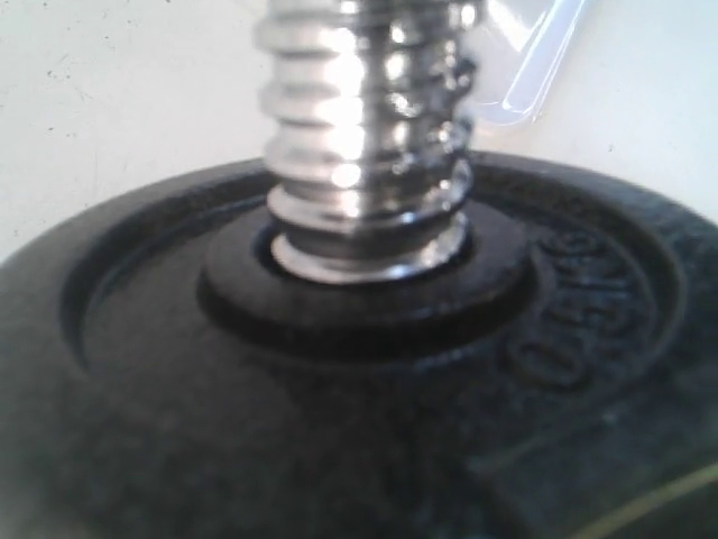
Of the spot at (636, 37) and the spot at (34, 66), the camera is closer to the spot at (34, 66).
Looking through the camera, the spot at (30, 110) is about 8.3 inches away.
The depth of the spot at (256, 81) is 9.5 inches.
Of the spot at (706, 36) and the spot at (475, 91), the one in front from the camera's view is the spot at (475, 91).
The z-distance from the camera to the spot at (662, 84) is 12.4 inches.
